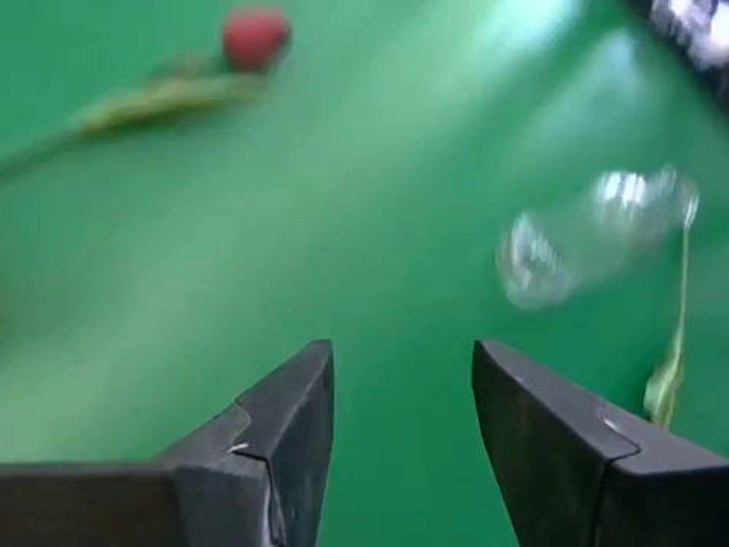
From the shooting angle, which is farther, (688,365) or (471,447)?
(688,365)

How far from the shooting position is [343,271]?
322 millimetres

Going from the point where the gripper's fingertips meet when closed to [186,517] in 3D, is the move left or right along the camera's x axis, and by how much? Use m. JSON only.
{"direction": "left", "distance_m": 0.022}

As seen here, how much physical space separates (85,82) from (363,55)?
0.687ft

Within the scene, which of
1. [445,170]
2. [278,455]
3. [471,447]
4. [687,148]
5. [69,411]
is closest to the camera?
[278,455]

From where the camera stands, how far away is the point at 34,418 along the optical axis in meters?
0.221

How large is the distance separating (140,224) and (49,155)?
5.9 cm

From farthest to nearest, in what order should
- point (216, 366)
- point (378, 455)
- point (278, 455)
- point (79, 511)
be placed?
point (378, 455)
point (216, 366)
point (278, 455)
point (79, 511)

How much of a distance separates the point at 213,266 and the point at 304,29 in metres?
0.213

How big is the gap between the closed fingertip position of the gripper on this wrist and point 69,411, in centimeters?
19.5

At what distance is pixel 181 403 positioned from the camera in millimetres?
251

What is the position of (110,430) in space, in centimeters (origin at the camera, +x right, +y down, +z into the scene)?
(-12.3, 7.6, 23.3)

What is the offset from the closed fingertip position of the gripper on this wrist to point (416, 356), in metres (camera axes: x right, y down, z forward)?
(0.026, 0.034, 0.215)

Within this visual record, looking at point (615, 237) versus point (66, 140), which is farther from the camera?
point (615, 237)

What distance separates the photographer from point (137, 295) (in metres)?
0.260

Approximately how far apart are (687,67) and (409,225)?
540 mm

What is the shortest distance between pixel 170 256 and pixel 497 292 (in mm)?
235

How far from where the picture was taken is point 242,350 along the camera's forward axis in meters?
0.275

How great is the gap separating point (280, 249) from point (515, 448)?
0.241m

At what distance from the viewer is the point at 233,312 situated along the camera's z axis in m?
0.280

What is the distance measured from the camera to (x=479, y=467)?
0.318 metres

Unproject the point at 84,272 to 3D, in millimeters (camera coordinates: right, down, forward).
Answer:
(-145, 0, 252)

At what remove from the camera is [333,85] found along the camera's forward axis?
0.375m

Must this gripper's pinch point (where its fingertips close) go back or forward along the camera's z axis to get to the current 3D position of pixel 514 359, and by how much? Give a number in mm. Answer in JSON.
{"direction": "back", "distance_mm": 18}

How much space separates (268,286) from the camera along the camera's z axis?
0.295m

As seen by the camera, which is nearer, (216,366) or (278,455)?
(278,455)

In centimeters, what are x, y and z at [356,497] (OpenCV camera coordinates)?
(-0.5, 12.6, 27.5)
